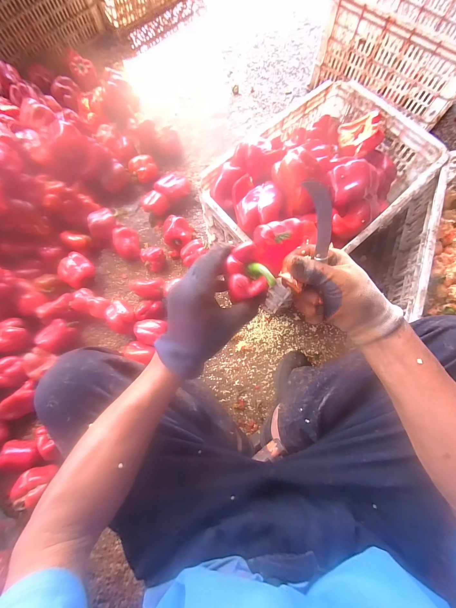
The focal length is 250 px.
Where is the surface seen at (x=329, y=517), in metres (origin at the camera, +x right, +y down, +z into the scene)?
(0.139, 0.294, 0.337)

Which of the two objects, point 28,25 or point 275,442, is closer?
point 275,442

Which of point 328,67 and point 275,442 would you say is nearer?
point 275,442

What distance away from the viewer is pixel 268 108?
922 millimetres

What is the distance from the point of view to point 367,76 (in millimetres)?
784

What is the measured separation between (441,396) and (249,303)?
23.0 centimetres

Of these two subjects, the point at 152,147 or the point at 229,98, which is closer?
the point at 152,147

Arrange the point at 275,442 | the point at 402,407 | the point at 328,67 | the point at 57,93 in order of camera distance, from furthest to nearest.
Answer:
1. the point at 57,93
2. the point at 328,67
3. the point at 275,442
4. the point at 402,407

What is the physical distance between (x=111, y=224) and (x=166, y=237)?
19.4cm

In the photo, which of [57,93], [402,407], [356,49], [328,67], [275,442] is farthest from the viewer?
[57,93]

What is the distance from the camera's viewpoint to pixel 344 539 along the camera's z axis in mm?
322

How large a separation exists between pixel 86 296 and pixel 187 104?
2.670 ft

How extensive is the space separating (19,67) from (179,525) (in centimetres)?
157.9

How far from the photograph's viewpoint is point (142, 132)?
2.685 feet

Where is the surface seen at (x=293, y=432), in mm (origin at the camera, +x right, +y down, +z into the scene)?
(145, 284, 545)

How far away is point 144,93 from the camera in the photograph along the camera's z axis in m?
0.943

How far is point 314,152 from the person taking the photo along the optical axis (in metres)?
0.512

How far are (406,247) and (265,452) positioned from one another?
1.959 ft

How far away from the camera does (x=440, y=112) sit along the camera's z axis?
732mm

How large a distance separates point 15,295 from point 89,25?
1.152m

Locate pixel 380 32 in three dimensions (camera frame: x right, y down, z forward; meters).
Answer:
(0.431, -0.767, 0.693)

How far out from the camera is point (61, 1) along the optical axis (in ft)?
3.017

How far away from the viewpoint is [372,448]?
35.2 centimetres
